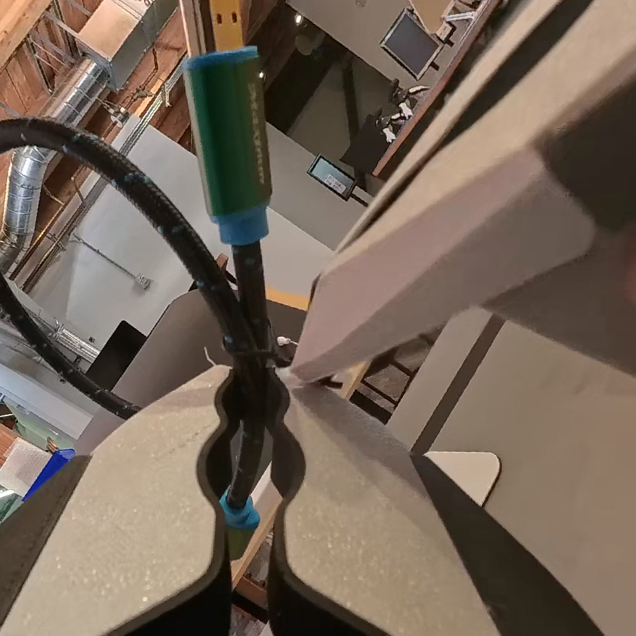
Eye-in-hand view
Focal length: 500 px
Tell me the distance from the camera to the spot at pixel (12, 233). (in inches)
134.5 inches
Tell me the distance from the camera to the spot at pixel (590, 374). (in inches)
18.0 inches
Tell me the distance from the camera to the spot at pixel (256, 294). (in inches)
4.5 inches
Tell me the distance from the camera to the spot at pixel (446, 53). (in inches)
122.6 inches
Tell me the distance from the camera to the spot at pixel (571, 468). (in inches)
15.6 inches
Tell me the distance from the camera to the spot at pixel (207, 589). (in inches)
2.4 inches
